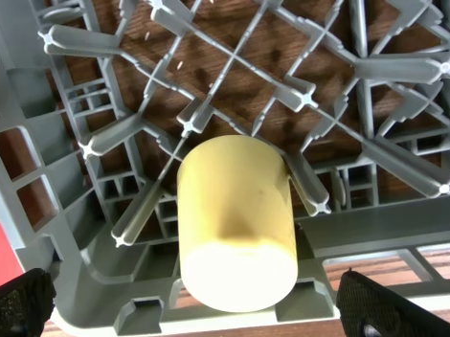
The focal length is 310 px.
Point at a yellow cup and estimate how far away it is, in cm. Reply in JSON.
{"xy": [237, 244], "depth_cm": 14.3}
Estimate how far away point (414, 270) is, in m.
0.18
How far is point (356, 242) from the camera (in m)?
0.20
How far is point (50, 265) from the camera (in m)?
0.20
